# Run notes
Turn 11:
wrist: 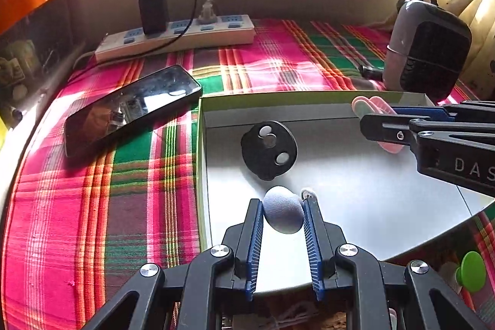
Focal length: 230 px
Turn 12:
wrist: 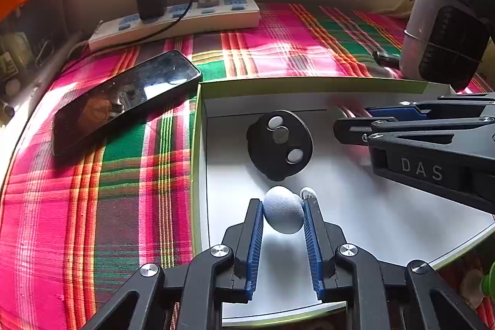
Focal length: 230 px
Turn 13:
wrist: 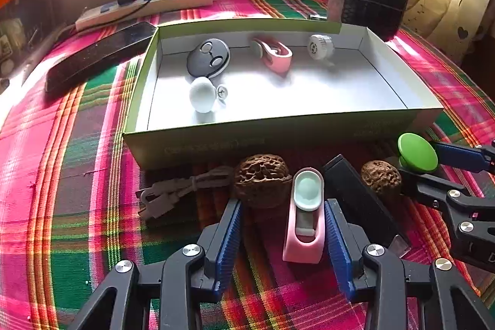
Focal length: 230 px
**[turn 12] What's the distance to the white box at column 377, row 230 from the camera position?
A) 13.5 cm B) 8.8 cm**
A

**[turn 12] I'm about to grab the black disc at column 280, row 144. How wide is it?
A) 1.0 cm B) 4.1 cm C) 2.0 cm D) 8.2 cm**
B

